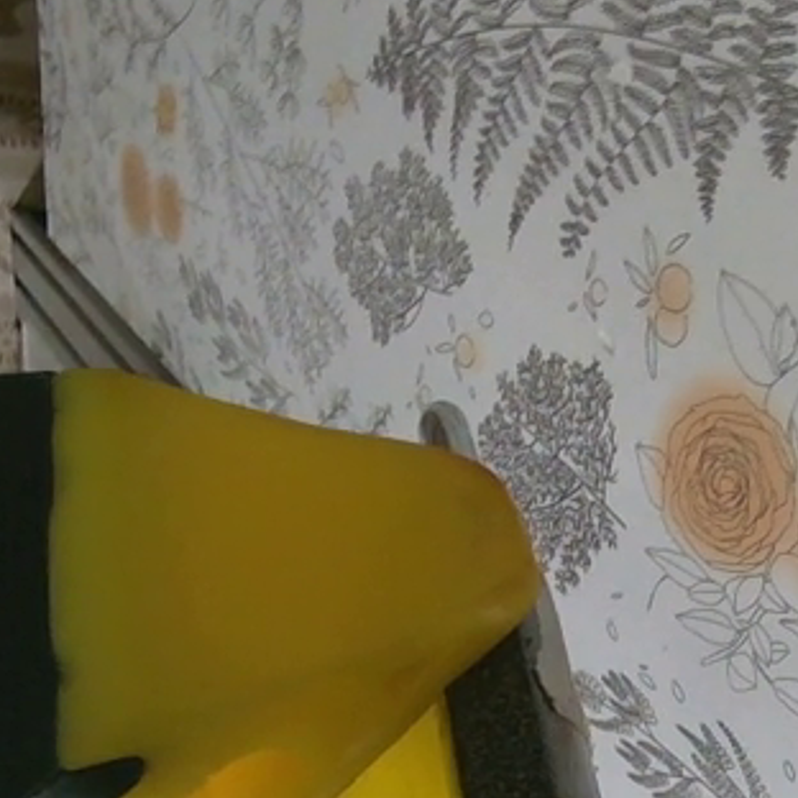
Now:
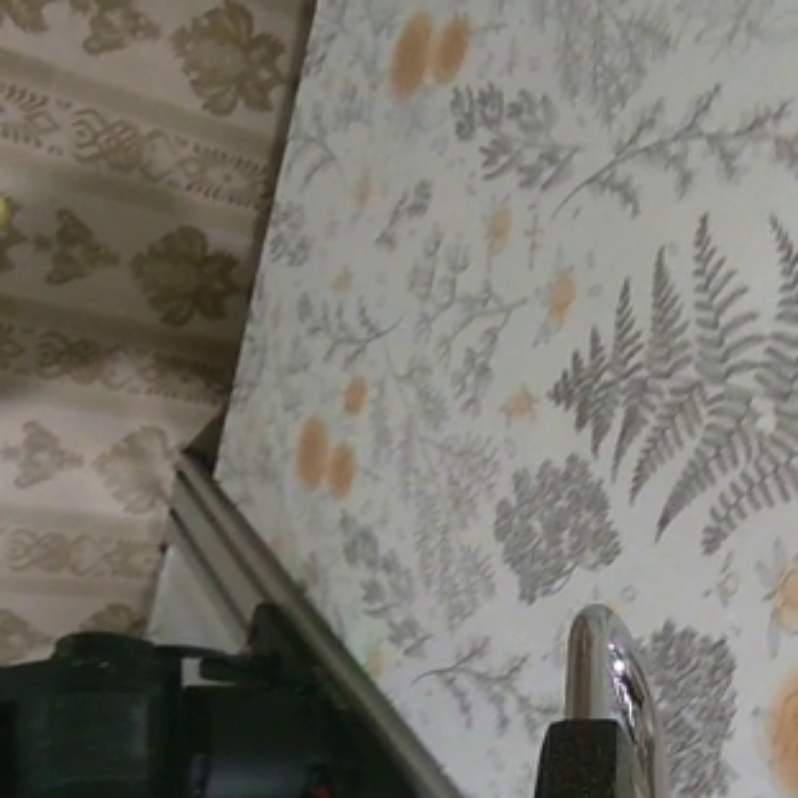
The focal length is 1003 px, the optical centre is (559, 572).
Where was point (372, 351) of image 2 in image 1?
[172, 49]
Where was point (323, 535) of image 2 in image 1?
[166, 289]
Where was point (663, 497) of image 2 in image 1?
[511, 190]
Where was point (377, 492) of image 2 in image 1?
[209, 229]
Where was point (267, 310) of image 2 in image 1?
[55, 14]
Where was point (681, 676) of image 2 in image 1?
[554, 412]
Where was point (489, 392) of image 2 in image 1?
[304, 82]
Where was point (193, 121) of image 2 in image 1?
out of view
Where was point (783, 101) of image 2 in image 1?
out of view
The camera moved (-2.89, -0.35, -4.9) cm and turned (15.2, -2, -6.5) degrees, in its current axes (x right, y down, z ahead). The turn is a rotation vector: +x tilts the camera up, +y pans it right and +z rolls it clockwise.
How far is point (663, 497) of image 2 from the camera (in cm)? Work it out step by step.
Same point in image 1: (511, 190)
Lens distortion: small
With the camera's turn undone = (511, 190) rotated by (-15.2, 2, 6.5) degrees = (574, 472)
Parallax in x = 574 - 663 = -89 px
Pixels from centre = 574 - 559 = 15 px
Depth = (focal length * move right - pixels from centre * move ahead) / parallax = (1003 * (-2.89) - 15 * (-4.9)) / (-89) = (-2898.67 - (-73.5)) / (-89) = -2825.17 / (-89) = 31.7 cm
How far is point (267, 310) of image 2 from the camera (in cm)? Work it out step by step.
Same point in image 1: (55, 14)
Lens distortion: too large to triangulate
Estimated depth: about 60.4 cm
